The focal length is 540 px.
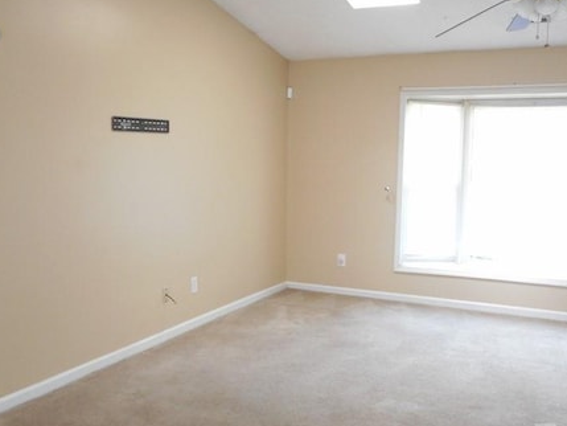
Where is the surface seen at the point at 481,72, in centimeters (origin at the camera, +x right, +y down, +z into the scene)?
(176, -125, 475)

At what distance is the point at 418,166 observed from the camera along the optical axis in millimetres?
5227

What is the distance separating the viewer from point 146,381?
3.23m

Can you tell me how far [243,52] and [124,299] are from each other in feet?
7.87

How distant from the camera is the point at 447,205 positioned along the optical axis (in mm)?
5240

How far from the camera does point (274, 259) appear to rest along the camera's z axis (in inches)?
214

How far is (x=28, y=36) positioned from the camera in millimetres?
2815

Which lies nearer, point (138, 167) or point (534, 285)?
point (138, 167)

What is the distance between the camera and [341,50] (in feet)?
16.5

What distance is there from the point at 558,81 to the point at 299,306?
2.96 meters

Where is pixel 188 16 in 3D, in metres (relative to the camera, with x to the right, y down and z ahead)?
(-0.72, -1.48, 4.01)

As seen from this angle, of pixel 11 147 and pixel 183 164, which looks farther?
pixel 183 164

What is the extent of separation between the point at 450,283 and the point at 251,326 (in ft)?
6.35

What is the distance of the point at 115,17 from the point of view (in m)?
3.37

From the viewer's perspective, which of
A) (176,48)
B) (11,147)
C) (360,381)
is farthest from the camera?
(176,48)

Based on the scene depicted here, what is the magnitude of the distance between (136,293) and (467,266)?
10.3ft

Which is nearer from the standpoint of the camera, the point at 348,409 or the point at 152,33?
the point at 348,409

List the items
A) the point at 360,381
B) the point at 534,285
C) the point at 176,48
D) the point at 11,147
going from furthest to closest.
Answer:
1. the point at 534,285
2. the point at 176,48
3. the point at 360,381
4. the point at 11,147

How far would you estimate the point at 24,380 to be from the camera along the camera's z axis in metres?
2.93

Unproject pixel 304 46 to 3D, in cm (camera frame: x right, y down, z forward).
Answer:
(20, -157, 504)

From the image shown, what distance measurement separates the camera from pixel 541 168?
4.95 m

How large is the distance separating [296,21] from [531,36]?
6.29 feet

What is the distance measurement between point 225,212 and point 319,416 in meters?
2.18
